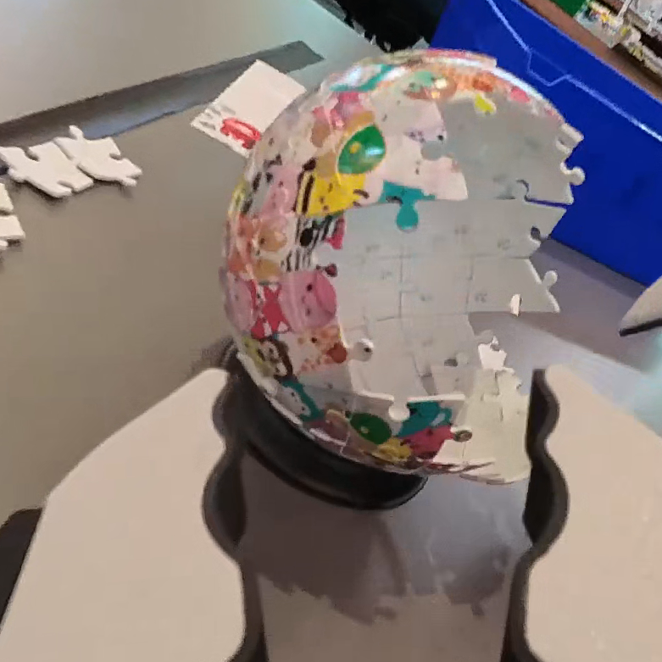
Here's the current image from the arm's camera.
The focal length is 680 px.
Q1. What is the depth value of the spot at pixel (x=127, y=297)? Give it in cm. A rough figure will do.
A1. 26 centimetres

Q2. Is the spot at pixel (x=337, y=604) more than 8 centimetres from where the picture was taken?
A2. yes

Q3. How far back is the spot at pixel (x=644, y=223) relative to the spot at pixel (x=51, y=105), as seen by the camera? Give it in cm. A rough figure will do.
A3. 21 centimetres

